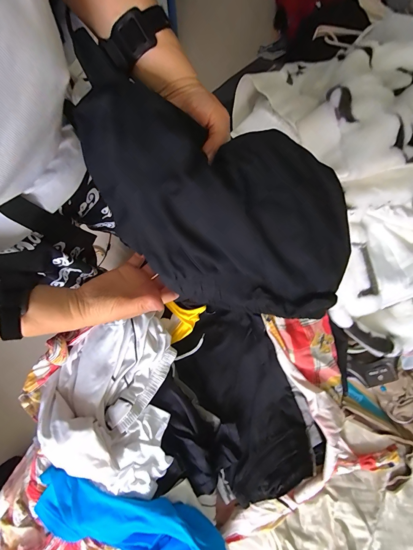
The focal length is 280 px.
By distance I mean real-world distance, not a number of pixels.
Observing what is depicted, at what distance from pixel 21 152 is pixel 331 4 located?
5.506 ft

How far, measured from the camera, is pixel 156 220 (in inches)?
10.54

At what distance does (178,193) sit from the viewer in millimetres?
253

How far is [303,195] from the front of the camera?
0.250 meters

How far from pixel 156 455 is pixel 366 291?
19.95 inches

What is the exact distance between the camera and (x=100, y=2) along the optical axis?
0.276 metres

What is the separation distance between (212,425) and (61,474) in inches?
12.33

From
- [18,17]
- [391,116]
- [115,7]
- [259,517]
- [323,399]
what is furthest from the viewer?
[259,517]

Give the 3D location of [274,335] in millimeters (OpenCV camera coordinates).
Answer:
(128, 114, 530)

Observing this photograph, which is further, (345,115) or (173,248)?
(345,115)

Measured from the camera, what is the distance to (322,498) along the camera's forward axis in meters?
0.640

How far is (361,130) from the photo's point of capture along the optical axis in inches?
18.31

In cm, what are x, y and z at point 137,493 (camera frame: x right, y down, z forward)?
(-12.5, 39.5, 50.6)

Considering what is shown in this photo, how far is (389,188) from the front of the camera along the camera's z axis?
0.471 metres

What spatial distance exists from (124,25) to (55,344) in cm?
51.8

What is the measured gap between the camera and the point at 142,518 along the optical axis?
48.9cm

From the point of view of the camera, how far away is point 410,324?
58.8 cm

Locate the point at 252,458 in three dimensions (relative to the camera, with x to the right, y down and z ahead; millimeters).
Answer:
(94, 372, 568)

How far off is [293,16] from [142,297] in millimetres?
1793

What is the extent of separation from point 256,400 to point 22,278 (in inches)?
20.06

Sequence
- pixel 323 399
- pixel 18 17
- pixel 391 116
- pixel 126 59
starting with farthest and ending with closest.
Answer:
pixel 323 399, pixel 391 116, pixel 126 59, pixel 18 17

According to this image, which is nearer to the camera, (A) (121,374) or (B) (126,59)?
(B) (126,59)
